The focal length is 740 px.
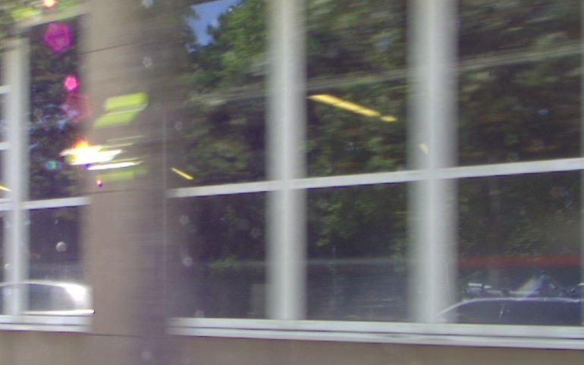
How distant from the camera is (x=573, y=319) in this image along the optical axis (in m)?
5.78

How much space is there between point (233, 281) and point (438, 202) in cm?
243

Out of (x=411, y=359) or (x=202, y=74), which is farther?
(x=411, y=359)

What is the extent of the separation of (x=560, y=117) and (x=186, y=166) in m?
21.2

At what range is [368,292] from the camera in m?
7.35

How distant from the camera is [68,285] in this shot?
326 inches

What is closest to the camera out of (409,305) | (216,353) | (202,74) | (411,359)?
(202,74)

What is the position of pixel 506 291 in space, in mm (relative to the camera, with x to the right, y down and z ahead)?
(1549, 792, 5976)

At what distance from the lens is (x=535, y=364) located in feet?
18.6

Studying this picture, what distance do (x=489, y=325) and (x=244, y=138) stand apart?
61.5ft

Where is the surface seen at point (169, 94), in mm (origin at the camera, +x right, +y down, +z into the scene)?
(-501, -348, 3078)

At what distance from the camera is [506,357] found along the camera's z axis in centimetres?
573

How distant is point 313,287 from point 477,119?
648 inches

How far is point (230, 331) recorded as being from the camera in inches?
256

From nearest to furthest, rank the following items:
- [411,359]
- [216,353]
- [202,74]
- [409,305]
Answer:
[202,74], [411,359], [216,353], [409,305]

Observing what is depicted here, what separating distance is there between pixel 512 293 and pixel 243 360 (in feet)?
6.95

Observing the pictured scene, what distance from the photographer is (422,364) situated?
19.3 ft

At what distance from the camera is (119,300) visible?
6385 millimetres

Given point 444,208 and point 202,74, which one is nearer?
point 202,74

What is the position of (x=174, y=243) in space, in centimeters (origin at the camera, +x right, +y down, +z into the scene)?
(-47, 23, 302)

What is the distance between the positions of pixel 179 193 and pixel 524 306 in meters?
3.64

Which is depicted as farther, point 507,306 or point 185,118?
point 507,306

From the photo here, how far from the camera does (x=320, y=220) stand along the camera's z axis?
6.44 metres
